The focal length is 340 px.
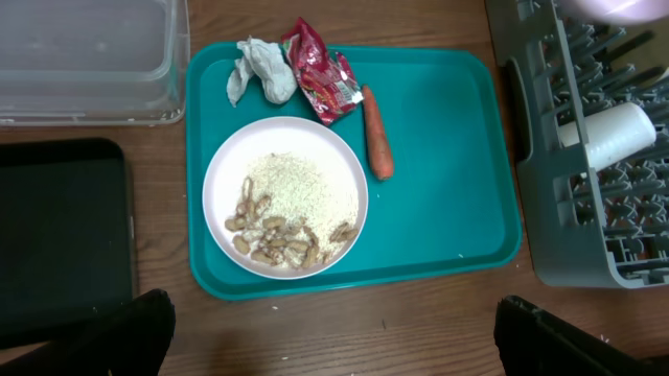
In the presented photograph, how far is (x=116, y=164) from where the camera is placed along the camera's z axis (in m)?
0.368

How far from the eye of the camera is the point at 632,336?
18.37 inches

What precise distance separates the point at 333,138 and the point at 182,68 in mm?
192

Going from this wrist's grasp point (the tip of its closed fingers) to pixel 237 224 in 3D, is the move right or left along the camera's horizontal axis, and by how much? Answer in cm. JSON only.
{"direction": "left", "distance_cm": 10.7}

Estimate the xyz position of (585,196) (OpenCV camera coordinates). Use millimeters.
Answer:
(288, 9, 387)

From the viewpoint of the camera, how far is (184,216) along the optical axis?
37.6 centimetres

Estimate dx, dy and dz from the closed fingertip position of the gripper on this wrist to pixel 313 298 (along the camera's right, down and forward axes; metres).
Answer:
(-0.025, 0.091, 0.293)

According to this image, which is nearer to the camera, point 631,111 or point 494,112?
point 631,111

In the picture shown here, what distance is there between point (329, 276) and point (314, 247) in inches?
1.55

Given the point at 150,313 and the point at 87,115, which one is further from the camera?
the point at 87,115

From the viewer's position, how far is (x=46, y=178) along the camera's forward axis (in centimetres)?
35.1

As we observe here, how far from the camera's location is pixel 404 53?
1.529 feet

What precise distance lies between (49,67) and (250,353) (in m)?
0.386

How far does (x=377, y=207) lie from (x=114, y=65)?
352 millimetres

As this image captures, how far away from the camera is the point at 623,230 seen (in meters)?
0.453

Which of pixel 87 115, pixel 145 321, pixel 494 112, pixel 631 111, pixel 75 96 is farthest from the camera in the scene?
pixel 494 112

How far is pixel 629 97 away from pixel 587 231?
0.228 metres

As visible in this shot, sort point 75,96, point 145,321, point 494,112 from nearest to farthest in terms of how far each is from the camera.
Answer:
point 145,321 → point 75,96 → point 494,112

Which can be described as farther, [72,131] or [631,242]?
[631,242]

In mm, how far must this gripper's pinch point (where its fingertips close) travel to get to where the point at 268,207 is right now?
297

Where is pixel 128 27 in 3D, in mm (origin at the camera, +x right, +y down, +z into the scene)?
(-247, -192, 399)

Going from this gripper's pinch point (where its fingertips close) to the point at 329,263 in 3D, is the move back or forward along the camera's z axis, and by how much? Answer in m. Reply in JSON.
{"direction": "forward", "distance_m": 0.286}

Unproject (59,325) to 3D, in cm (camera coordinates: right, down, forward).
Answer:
(-27.1, 13.4, 32.9)

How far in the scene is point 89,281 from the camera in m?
0.341

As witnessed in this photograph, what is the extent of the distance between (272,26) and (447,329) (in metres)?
0.446

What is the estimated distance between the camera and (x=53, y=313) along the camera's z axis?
1.081ft

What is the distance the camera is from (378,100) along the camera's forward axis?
453 millimetres
